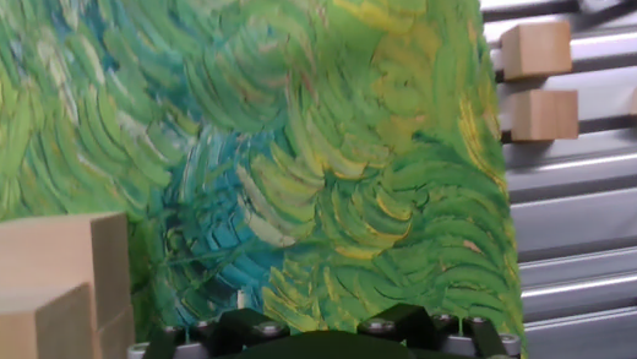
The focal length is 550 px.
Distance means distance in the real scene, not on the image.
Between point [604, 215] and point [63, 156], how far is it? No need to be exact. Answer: 35 centimeters
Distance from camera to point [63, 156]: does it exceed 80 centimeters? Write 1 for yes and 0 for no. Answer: 0
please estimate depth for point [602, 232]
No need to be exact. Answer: 36 centimeters
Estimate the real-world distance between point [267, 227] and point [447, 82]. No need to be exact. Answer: 15 centimeters
